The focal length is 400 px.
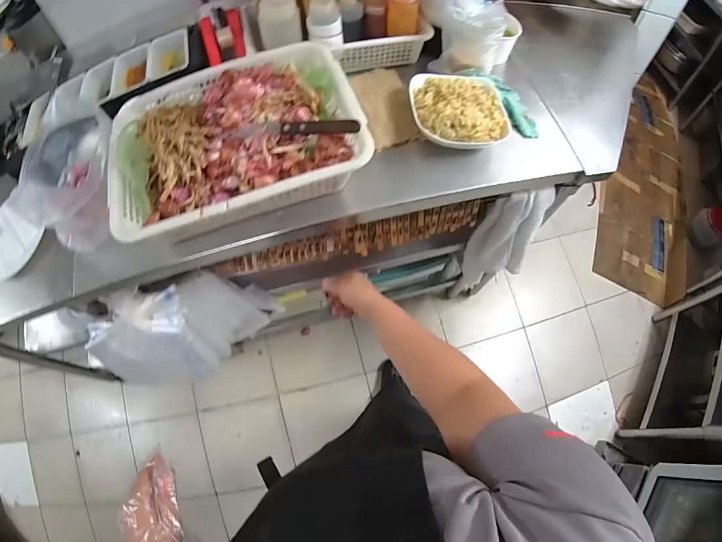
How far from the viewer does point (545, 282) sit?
4.426ft

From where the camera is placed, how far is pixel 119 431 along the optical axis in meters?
1.182

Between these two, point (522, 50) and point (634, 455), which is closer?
point (522, 50)

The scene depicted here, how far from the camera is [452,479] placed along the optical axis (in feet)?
0.830

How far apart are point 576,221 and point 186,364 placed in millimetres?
1384

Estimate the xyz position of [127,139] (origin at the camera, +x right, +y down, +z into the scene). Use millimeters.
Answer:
(-316, -187, 464)

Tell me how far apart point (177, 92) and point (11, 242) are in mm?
410

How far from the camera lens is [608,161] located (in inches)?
23.43

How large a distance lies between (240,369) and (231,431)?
0.689 feet

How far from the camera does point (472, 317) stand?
1.336m

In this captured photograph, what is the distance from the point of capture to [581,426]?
1.163 metres

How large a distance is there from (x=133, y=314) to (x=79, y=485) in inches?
43.71

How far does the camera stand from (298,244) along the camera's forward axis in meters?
0.628

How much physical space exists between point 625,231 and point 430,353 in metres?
1.347

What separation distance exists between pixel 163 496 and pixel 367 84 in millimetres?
653

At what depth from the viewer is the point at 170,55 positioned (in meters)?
0.602

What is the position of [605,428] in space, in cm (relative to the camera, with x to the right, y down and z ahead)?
(86.2, 52.5, 113.3)

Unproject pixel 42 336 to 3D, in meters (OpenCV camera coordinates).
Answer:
(-0.821, 0.153, 0.787)

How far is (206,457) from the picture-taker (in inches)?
45.63
